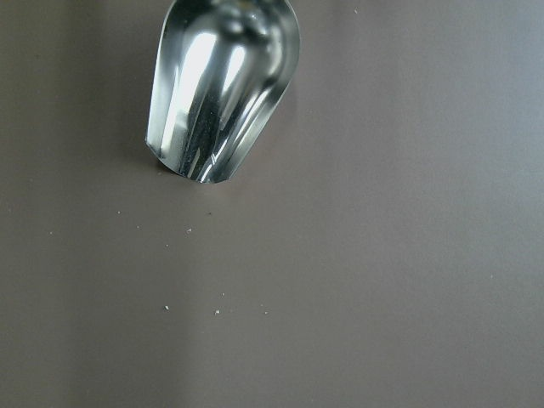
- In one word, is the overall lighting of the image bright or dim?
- Dim
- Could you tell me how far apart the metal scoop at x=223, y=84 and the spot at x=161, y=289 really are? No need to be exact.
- Around 16 cm.
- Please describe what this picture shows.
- The picture shows a shiny metal scoop at the top of a plain, dark surface with a few tiny pale crumbs scattered on it.
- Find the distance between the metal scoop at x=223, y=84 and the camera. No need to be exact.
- Around 29 cm.
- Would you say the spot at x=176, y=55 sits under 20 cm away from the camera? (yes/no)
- No.
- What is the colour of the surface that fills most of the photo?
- The surface is a brownish grey.
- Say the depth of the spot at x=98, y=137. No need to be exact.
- Around 31 cm.
